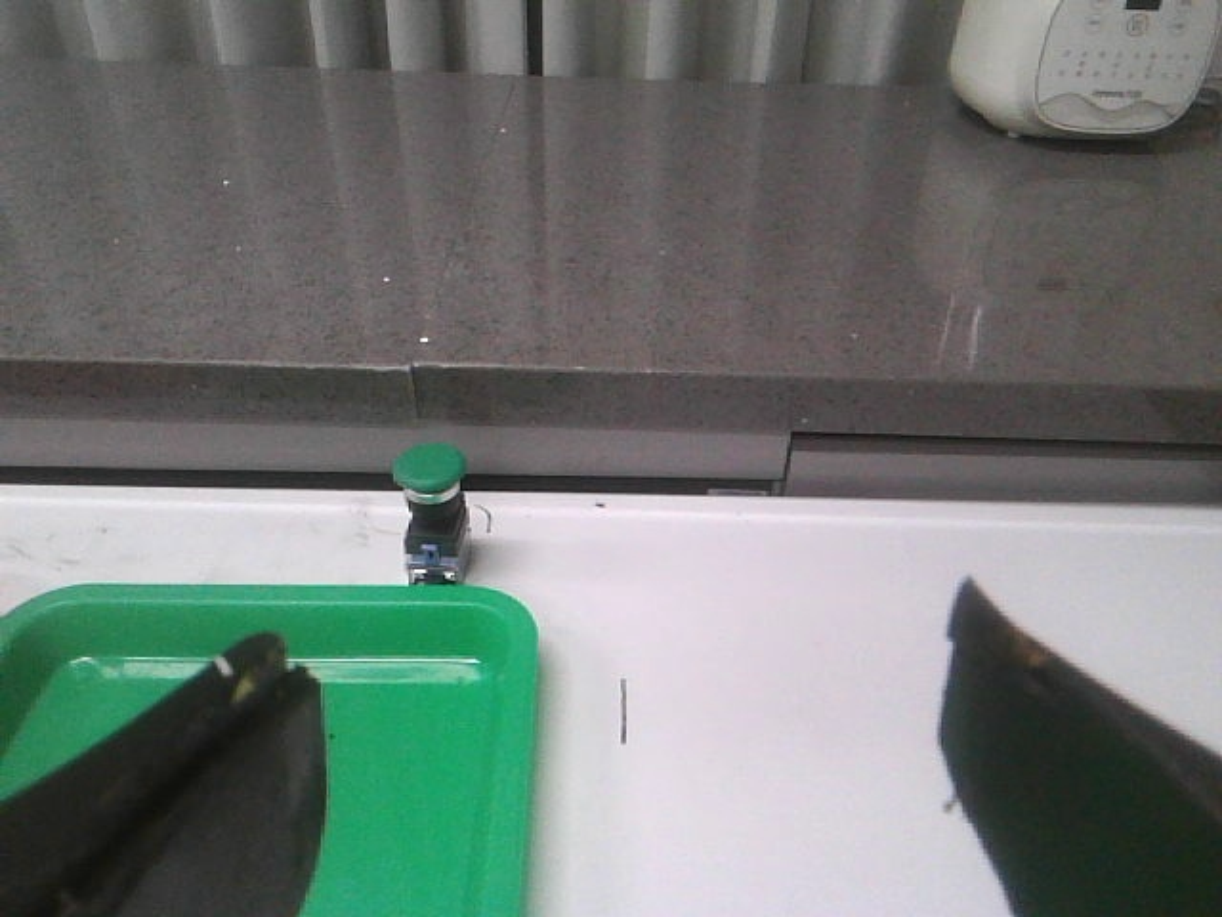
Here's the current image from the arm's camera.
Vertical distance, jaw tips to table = 27.8 cm
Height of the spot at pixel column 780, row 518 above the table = 0.0 cm
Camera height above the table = 37.1 cm
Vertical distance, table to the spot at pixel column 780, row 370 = 9.2 cm
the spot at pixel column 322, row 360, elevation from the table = 9.3 cm
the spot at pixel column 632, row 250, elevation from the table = 9.1 cm
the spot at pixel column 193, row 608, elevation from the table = 3.0 cm
